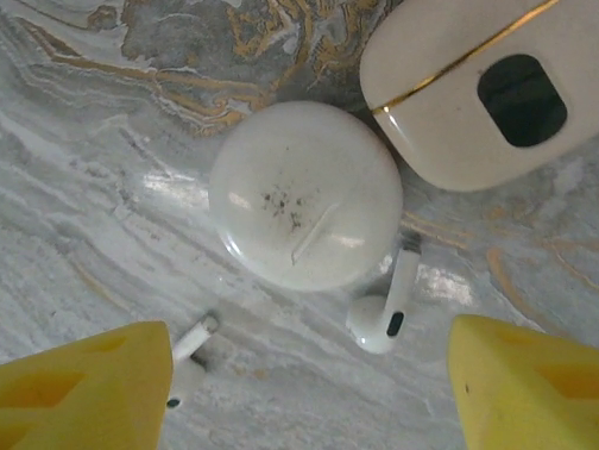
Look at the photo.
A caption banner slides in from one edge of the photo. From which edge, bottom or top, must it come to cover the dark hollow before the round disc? top
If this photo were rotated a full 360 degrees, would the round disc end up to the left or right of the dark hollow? left
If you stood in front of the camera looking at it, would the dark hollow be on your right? no
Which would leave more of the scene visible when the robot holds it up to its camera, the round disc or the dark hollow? the dark hollow
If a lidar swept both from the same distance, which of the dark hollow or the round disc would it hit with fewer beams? the dark hollow
